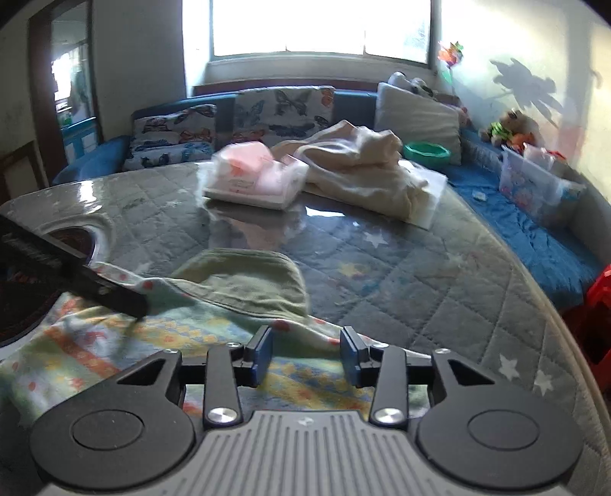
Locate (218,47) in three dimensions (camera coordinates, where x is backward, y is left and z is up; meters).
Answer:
(-1.929, 0.786, 1.963)

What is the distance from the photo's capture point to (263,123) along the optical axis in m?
1.538

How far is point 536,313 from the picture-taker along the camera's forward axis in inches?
7.72

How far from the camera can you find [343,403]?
0.451ft

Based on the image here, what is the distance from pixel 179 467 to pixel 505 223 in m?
1.233

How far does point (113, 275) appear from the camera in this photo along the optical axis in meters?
0.227

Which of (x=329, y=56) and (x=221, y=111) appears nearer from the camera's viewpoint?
(x=221, y=111)

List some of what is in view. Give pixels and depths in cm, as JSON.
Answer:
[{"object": "round table", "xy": [400, 275], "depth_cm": 24.1}]

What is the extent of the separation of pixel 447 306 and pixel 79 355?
0.924 ft

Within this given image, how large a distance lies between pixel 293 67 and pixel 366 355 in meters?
2.512

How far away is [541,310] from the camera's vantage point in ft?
0.655

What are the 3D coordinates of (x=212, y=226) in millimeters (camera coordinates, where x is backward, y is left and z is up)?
(-304, 103, 41)

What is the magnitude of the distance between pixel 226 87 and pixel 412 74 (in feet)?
5.330

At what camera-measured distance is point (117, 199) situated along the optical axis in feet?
1.258

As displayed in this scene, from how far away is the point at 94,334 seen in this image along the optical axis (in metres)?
0.153

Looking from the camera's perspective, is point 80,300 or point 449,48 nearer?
point 80,300

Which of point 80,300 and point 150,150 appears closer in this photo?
point 80,300

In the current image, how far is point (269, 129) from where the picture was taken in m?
1.548
